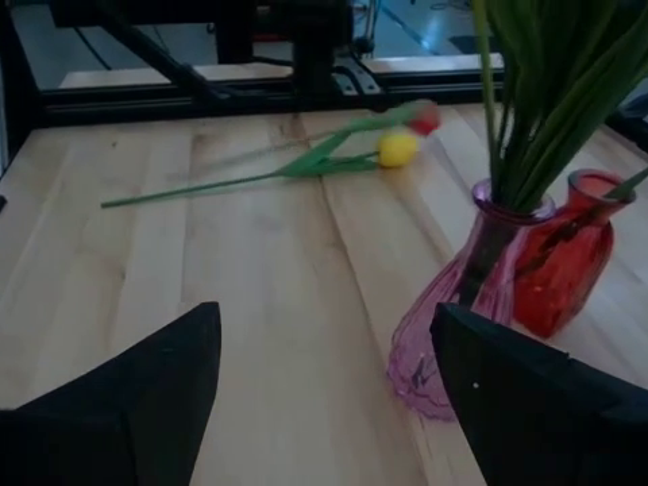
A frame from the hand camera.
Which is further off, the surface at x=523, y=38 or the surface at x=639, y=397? The surface at x=523, y=38 lies farther out.
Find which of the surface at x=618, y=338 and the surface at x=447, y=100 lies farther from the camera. The surface at x=447, y=100, it's more distant.
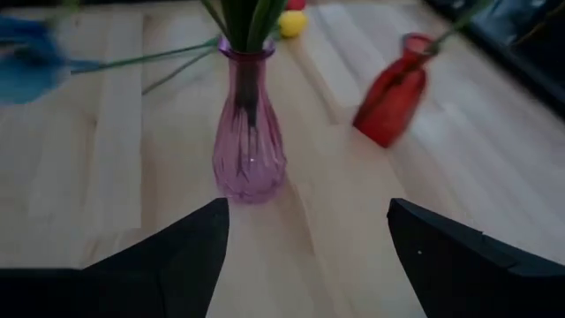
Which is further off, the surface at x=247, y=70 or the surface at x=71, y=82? The surface at x=71, y=82 lies farther out.
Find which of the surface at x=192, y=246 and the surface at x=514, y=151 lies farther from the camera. The surface at x=514, y=151, it's more distant.
